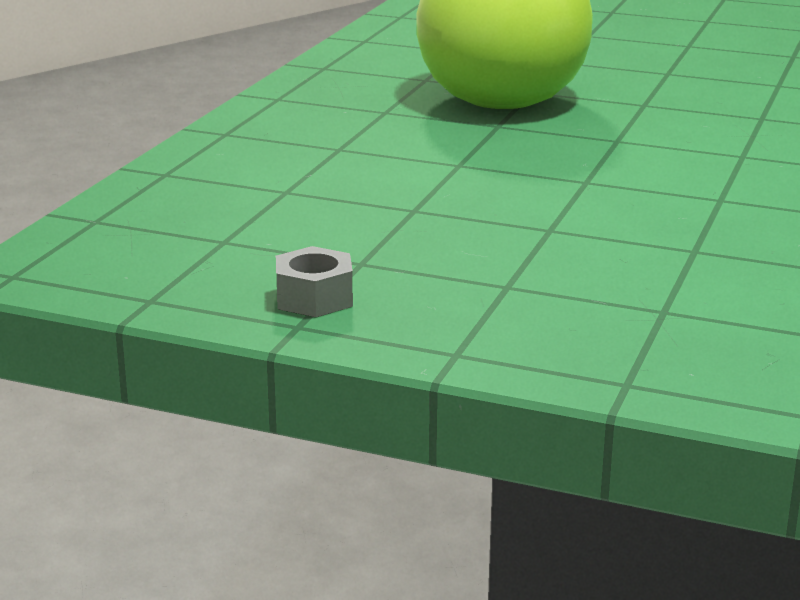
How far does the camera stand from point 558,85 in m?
0.69

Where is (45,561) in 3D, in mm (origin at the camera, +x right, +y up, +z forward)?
(-374, -276, 1574)

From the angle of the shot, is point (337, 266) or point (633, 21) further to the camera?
point (633, 21)

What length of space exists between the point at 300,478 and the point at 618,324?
49.45 inches

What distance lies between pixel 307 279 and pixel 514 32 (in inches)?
8.39

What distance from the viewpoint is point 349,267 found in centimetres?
50.5

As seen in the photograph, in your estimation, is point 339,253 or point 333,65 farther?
point 333,65

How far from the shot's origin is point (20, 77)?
3148 mm

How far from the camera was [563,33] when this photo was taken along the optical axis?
667mm

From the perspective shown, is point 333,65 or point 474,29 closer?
point 474,29

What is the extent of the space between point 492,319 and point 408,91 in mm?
255

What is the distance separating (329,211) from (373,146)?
7.8cm

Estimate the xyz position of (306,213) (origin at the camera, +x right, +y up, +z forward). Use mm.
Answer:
(-37, 34, 586)

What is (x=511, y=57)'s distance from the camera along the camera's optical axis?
663mm

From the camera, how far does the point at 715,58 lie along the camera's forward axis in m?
0.78

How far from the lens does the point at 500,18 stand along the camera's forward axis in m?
0.66

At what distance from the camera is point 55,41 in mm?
3182
